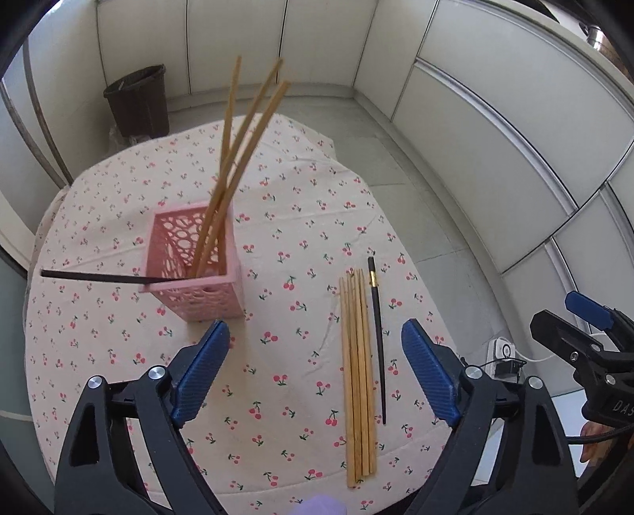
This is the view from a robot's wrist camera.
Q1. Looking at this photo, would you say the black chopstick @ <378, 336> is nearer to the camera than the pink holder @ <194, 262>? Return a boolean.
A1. false

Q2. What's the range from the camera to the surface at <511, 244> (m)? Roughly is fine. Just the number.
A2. 0.52

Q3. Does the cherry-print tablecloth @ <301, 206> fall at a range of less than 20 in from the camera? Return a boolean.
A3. true

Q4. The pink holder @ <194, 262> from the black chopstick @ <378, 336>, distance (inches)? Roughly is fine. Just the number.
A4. 8

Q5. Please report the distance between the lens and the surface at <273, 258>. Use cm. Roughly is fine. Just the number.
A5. 29

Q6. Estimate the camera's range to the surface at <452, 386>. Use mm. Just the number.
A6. 65

